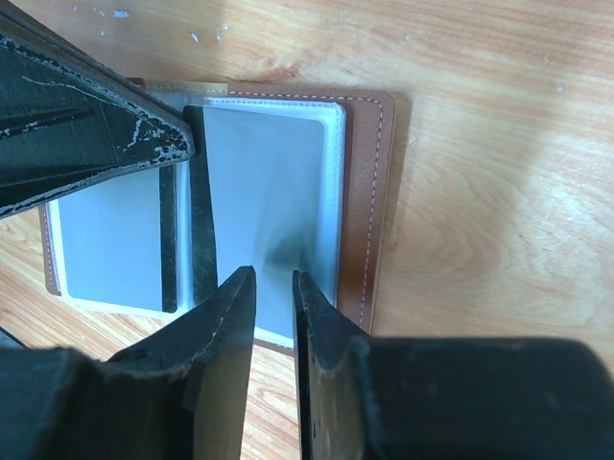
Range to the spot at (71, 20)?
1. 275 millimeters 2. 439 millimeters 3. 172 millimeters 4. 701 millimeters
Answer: 3
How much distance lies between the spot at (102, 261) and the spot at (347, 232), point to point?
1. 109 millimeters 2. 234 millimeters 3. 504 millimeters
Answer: 1
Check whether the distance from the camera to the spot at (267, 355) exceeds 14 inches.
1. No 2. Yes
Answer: 1
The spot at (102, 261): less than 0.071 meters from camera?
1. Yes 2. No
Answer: 2
